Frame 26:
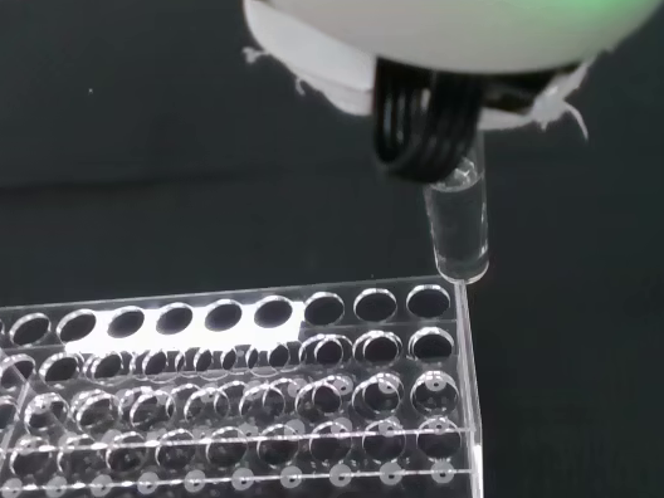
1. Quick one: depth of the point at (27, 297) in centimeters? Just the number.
47.8
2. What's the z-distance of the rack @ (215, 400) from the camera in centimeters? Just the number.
35.6
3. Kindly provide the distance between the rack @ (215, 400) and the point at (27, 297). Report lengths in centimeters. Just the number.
18.7
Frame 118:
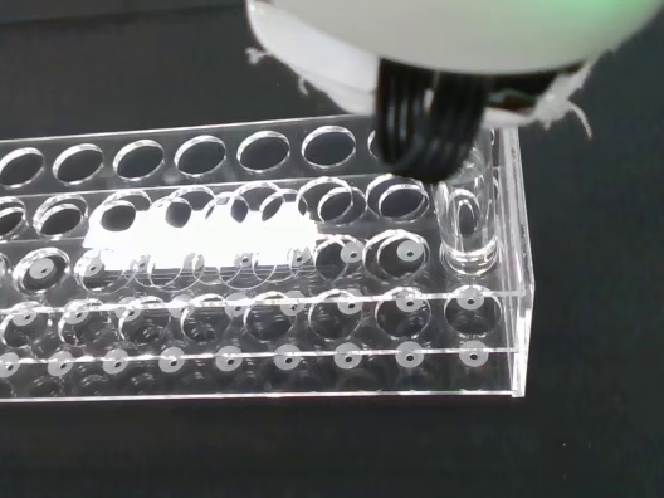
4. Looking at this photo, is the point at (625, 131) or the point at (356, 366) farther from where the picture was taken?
point at (625, 131)
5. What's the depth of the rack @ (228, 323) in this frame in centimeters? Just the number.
30.7
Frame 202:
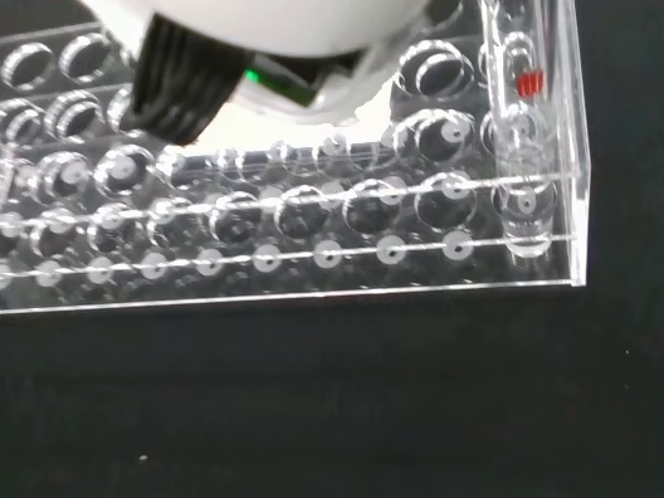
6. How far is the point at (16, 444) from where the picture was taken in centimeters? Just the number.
28.5
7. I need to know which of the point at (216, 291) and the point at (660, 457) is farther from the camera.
point at (216, 291)
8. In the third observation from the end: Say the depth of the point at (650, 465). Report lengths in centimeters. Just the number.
35.0
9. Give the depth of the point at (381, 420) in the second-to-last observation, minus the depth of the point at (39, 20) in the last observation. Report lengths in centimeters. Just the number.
-10.7
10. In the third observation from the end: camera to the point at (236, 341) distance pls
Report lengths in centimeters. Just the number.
35.4
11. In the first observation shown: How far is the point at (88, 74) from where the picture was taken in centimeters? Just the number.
64.6
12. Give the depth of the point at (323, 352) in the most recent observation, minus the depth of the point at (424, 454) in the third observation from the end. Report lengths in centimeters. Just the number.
-9.3
